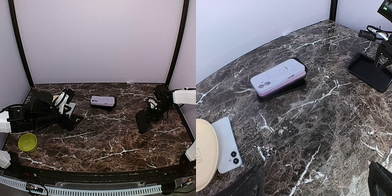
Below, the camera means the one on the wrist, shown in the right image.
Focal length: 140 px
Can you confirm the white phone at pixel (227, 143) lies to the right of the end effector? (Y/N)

N.

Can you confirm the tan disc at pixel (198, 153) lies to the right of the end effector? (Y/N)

N.

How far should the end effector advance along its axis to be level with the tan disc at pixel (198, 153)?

Approx. 11 centimeters.

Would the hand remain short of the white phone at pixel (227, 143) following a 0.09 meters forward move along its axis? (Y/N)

Y.

